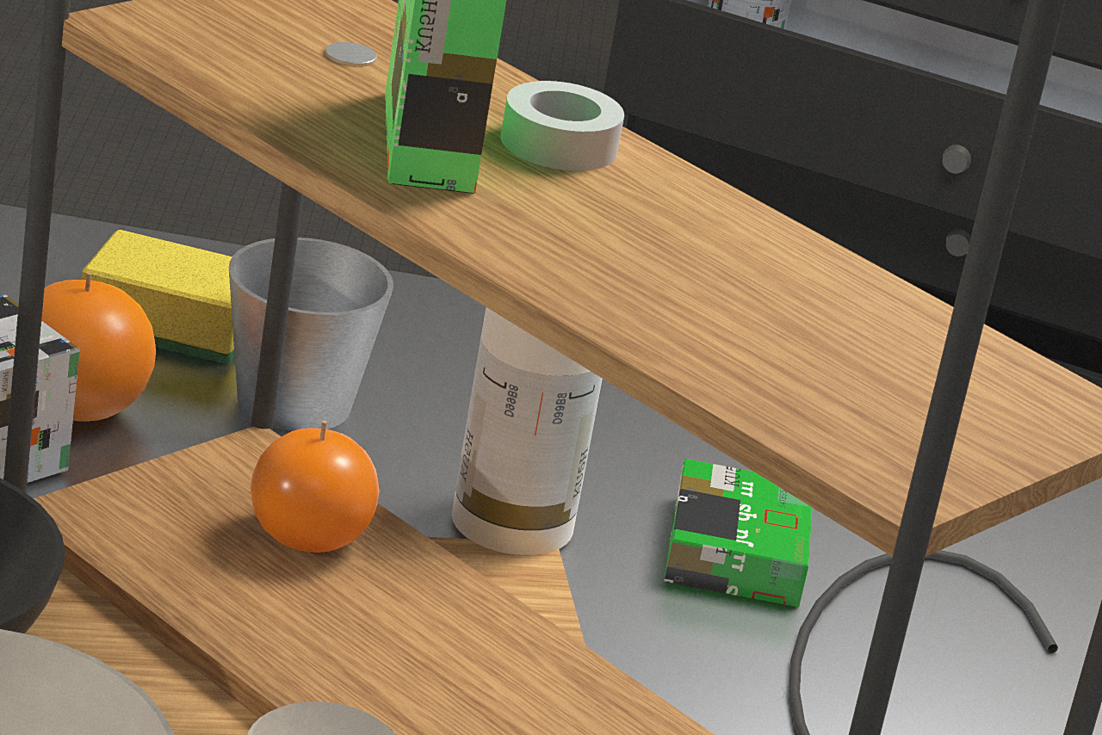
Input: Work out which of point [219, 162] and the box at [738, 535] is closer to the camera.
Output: box at [738, 535]
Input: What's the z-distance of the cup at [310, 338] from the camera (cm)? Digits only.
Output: 165
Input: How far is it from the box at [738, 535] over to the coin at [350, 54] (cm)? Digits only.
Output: 35
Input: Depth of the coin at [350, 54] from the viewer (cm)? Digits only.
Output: 143
